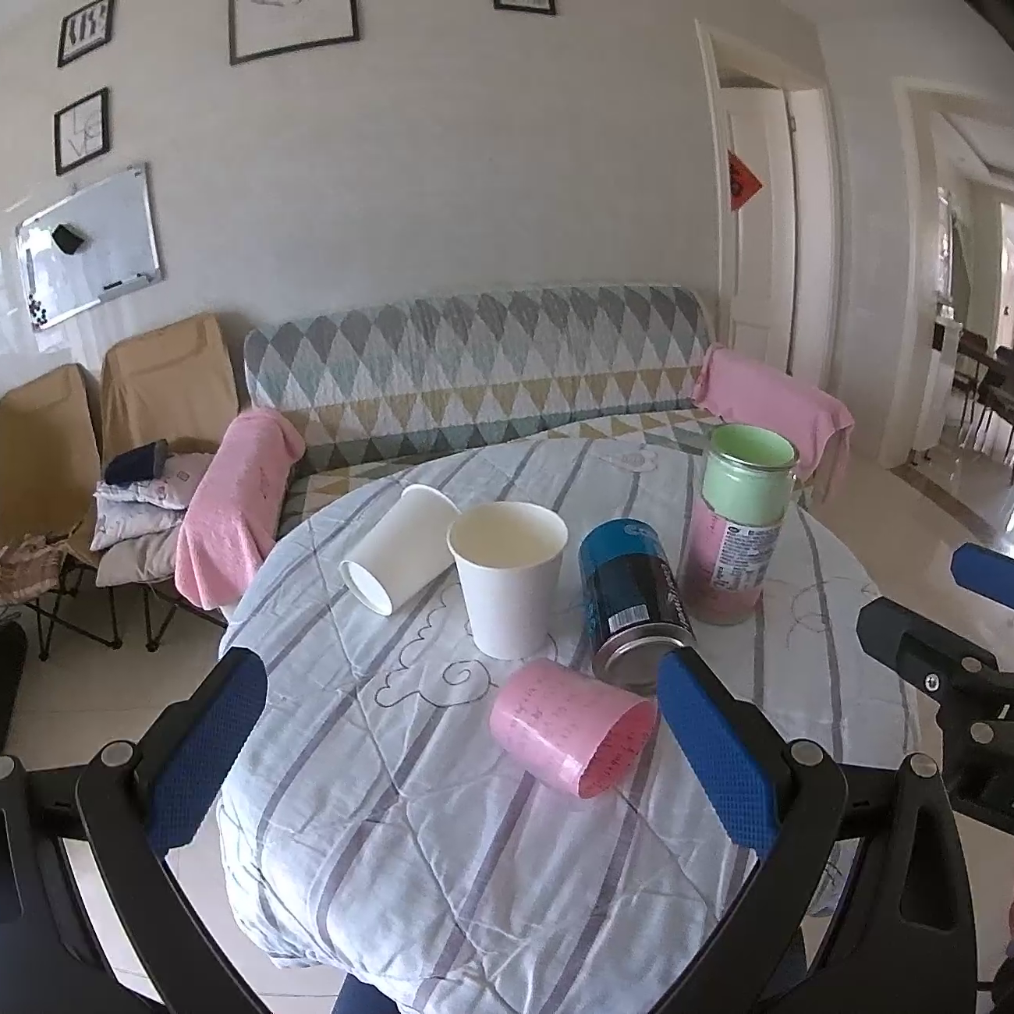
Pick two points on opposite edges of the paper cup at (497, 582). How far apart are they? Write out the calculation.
True size: about 5.9 cm
Opposite edges: (463, 592), (560, 565)
Size in the image = sqrt((560 - 463)^2 + (592 - 565)^2) = 101 px
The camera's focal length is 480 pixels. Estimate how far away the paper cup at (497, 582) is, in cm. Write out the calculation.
Distance = focal length * true size / size in the image = 480 * 5.9 / 101 = 28.0 cm
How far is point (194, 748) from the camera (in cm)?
7.0
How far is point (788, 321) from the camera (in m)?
2.115
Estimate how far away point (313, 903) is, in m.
0.177
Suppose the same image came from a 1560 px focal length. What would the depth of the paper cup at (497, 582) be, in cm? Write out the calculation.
Distance = focal length * true size / size in the image = 1560 * 5.9 / 101 = 91.1 cm
